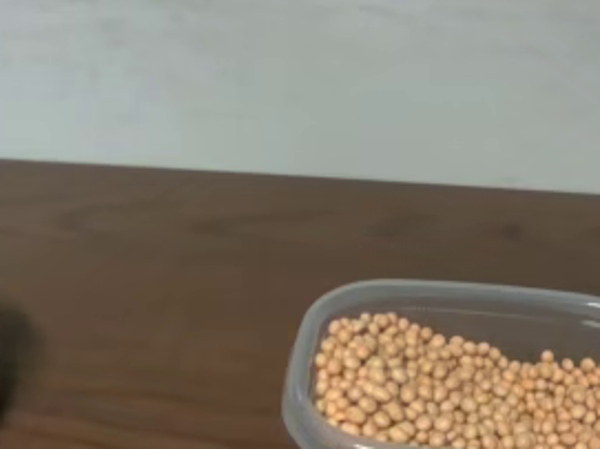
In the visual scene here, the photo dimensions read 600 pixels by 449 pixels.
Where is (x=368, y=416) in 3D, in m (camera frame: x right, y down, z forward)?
(0.026, 0.072, 0.262)

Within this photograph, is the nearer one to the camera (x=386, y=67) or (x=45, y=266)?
(x=45, y=266)

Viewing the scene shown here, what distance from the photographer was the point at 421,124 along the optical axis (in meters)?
0.596

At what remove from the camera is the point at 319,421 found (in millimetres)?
246

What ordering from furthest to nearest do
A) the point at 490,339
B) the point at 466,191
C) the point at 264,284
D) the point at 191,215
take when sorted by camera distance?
the point at 466,191
the point at 191,215
the point at 264,284
the point at 490,339

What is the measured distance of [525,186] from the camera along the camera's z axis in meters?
0.606

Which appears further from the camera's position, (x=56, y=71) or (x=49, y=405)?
(x=56, y=71)

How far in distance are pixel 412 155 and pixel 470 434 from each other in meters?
0.373

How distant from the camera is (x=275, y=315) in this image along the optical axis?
435 mm

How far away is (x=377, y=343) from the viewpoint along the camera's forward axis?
0.300 meters

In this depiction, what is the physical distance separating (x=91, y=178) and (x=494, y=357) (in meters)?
0.413

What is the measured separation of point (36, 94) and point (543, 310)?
1.549 ft

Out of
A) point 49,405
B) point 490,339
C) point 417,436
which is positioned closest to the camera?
point 417,436

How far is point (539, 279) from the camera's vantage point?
47.1cm

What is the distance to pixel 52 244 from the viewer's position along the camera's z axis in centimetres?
51.7

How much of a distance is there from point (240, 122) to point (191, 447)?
0.337 metres

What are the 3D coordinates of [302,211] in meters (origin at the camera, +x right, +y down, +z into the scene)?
(0.003, -0.009, 0.566)

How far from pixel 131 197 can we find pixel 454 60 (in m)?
0.278

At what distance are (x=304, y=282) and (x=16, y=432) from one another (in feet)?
0.642

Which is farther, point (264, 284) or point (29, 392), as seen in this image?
point (264, 284)

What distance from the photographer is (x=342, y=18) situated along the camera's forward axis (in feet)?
1.863

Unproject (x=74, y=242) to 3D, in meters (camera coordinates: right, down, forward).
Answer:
(-0.158, 0.014, 0.521)

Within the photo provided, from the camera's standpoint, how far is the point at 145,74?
0.606 metres
